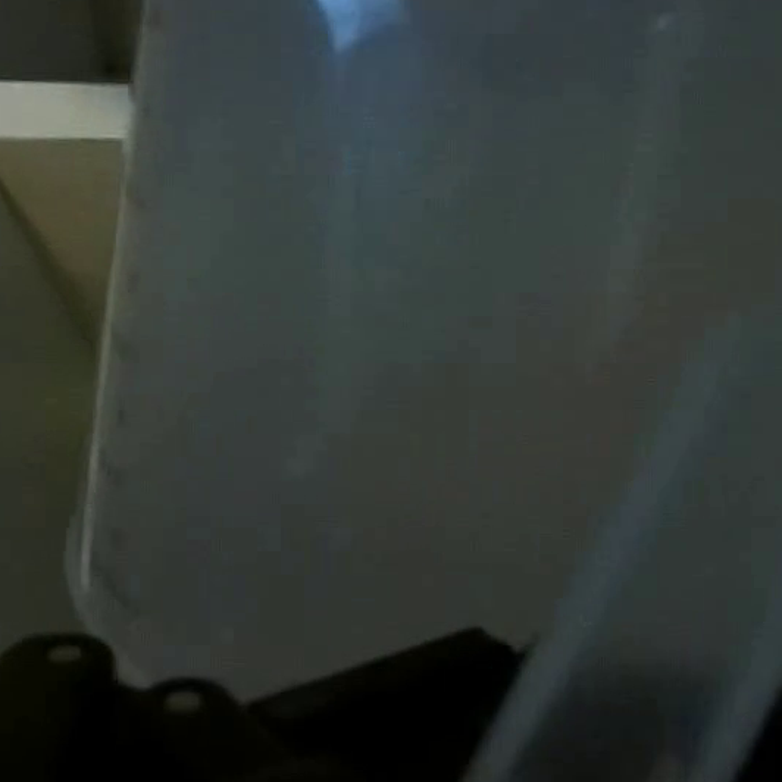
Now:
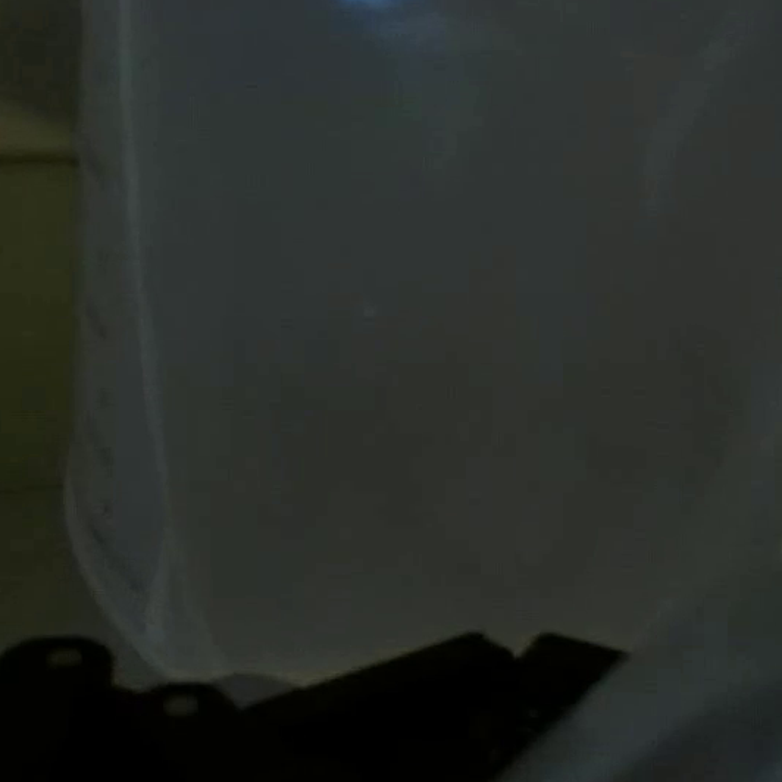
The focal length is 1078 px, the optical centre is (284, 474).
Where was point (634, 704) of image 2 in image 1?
on the gripper
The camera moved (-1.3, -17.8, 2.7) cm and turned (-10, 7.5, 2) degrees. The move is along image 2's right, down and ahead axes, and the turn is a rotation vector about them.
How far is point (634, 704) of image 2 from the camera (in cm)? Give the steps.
Match in image 1: it moves with the camera, so can't triangulate
Estimated depth: about 11.8 cm
